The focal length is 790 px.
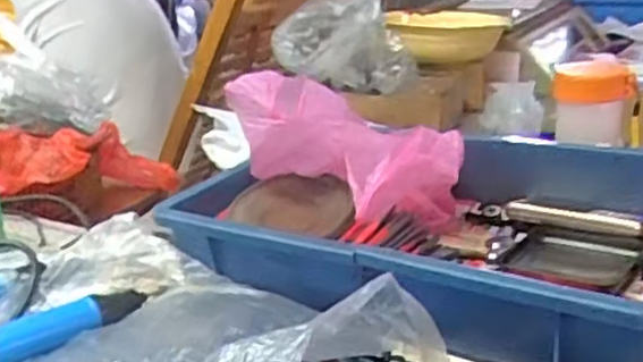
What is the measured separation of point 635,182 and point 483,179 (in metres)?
0.136

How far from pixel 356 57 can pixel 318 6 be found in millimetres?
96

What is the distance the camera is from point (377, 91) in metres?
1.028

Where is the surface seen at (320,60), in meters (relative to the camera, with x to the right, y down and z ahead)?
(-0.002, -0.154, 1.022)

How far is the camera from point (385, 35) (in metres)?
1.028

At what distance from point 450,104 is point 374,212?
501mm

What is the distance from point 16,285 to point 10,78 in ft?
1.551

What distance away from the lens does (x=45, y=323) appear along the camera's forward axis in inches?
23.66

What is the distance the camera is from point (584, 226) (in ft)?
2.306

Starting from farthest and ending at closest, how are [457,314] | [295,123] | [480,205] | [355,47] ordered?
[355,47] > [480,205] > [295,123] > [457,314]

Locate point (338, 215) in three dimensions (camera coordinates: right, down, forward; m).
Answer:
(0.014, 0.030, 0.683)

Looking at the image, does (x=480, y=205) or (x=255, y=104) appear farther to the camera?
(x=480, y=205)

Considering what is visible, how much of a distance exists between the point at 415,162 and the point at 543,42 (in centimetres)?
71.9

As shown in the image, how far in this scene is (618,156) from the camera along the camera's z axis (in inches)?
27.87

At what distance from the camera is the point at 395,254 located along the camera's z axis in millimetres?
555

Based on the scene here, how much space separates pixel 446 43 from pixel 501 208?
0.375 m

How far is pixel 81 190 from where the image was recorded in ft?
3.906

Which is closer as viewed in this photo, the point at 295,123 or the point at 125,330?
the point at 125,330

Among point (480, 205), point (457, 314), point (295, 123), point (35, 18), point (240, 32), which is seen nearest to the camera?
point (457, 314)

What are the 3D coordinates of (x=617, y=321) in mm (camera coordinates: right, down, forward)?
(177, 84, 476)

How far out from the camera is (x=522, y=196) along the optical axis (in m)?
0.759

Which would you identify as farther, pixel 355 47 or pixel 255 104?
pixel 355 47

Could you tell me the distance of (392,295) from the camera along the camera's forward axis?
49.2 centimetres
